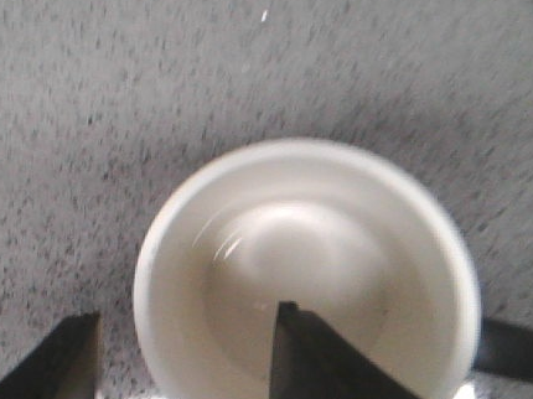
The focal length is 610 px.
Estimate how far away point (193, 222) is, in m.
0.201
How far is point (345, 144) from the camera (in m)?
0.264
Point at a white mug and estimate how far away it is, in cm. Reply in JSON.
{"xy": [321, 226], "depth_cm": 25.6}
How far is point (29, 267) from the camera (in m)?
0.279
